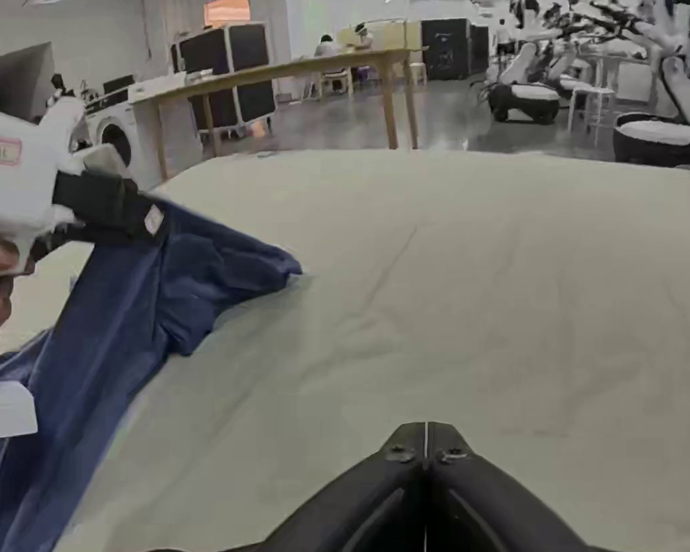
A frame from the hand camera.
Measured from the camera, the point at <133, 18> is 5.8 m away.
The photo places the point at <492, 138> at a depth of 2.9 m.
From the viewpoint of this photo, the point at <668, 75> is 1.5 m away.
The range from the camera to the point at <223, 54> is 3.5 m.
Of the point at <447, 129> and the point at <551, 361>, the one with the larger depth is the point at <447, 129>.
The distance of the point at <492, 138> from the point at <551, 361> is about 3.0 m.
